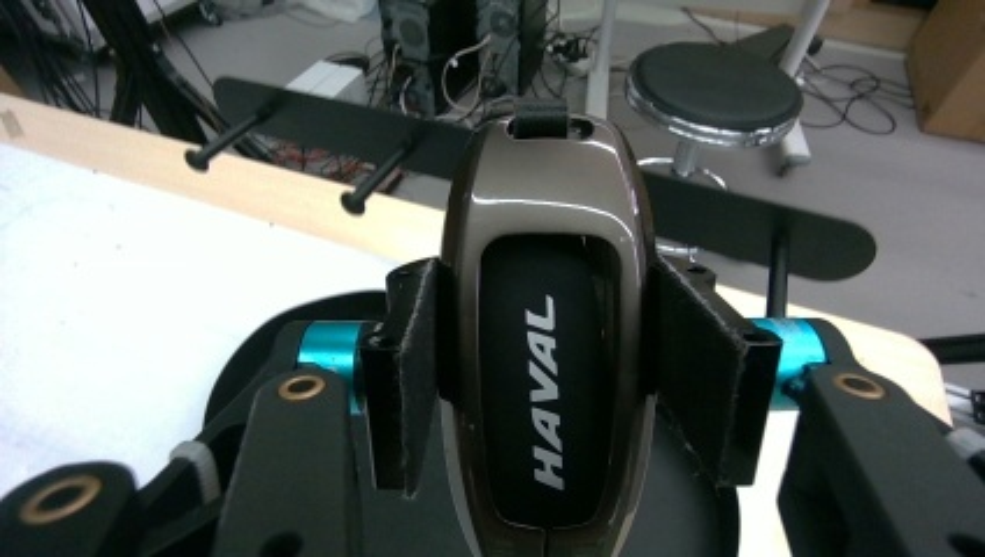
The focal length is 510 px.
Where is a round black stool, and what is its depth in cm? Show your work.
Pixel: (707, 89)
Opposite edges: (627, 90), (786, 132)
Size in the image = √((786 - 627)² + (132 - 90)²) = 164 px
Real size ≈ 29.4 cm
Distance from the camera = focal length · real size / size in the image = 510 · 29.4 / 164 = 91.4 cm
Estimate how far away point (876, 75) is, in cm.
202.5
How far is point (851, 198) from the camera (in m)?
1.55
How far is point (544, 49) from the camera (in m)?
1.95
